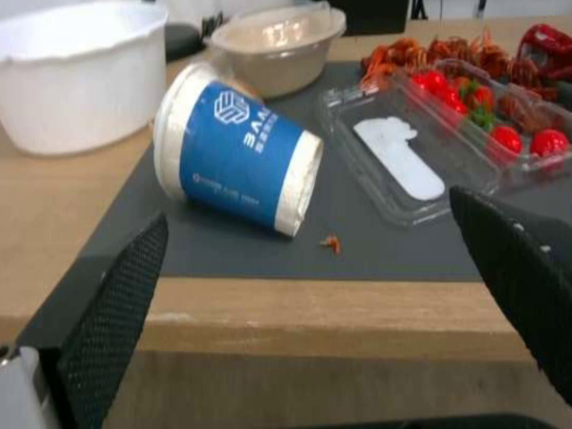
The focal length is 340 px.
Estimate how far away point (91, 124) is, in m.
0.373
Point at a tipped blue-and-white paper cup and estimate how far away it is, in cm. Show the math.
Position in the image: (239, 149)
Edges: (155, 119), (318, 172)
Span in pixels = sqrt((318 - 155)**2 + (172 - 119)**2) = 171 px
Real span ~ 13.5 cm
Distance from the camera = focal length * real span / span in pixels = 340 * 13.5 / 171 = 26.8 cm
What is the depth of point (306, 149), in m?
0.258
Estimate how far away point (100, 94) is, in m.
0.363
